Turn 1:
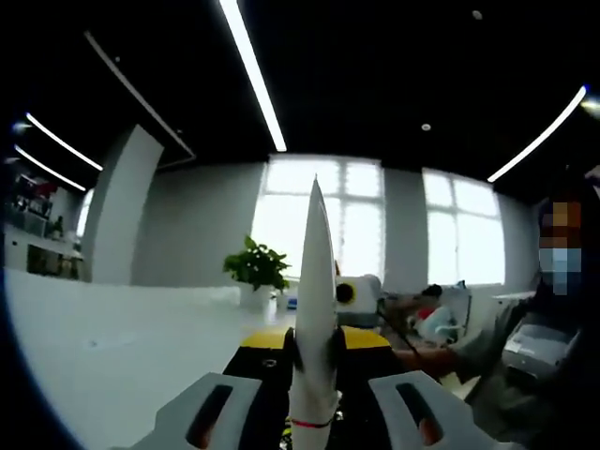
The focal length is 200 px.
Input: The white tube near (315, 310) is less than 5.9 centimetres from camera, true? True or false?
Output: False.
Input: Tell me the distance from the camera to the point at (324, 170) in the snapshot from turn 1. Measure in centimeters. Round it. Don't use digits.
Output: Two hundred seventy-six centimetres.
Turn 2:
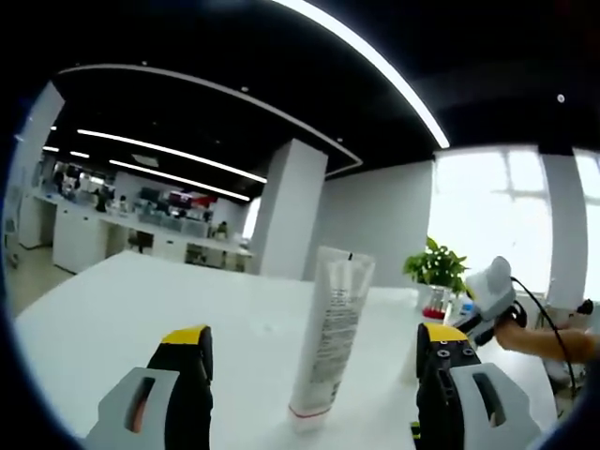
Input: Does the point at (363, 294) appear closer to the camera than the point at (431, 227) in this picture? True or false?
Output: True.
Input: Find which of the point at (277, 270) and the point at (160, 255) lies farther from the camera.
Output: The point at (277, 270).
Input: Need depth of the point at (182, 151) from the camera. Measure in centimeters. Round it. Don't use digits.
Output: Three hundred fifty-seven centimetres.
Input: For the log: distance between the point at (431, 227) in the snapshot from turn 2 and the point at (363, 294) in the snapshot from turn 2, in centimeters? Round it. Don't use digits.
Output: Two hundred sixty centimetres.
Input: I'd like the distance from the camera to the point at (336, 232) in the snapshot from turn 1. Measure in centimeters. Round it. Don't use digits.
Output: Two hundred fifty-four centimetres.
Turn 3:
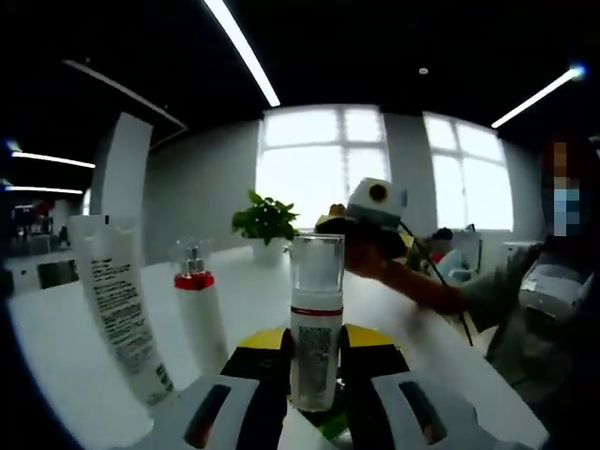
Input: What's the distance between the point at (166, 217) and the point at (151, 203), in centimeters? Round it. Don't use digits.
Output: Fifty-five centimetres.
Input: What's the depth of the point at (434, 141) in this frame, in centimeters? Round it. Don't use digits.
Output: Two hundred eighteen centimetres.
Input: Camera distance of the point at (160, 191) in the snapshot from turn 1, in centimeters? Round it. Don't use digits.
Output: Two hundred eighty-five centimetres.
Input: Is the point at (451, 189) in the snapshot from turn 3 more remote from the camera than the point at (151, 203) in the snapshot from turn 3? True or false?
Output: False.
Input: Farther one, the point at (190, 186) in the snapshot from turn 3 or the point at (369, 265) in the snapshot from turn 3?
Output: The point at (190, 186) in the snapshot from turn 3.
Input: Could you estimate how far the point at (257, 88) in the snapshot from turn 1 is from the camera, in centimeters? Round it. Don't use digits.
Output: One hundred forty-four centimetres.
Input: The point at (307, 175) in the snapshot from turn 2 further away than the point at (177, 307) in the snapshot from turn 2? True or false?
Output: True.
